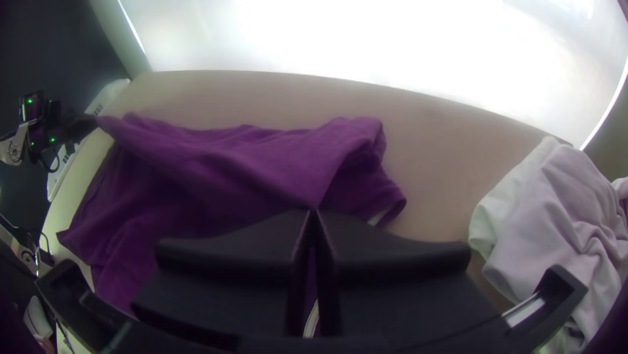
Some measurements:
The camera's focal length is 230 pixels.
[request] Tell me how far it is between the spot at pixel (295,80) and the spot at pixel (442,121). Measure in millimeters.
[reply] about 238 mm
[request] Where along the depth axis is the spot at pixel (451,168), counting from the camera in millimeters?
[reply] about 223 mm
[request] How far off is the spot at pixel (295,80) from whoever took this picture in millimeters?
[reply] about 362 mm
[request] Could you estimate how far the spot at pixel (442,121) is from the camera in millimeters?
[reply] about 264 mm
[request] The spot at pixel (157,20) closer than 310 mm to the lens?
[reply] no
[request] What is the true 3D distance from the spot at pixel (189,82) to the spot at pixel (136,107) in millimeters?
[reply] about 182 mm
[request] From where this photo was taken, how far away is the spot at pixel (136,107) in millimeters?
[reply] about 438 mm
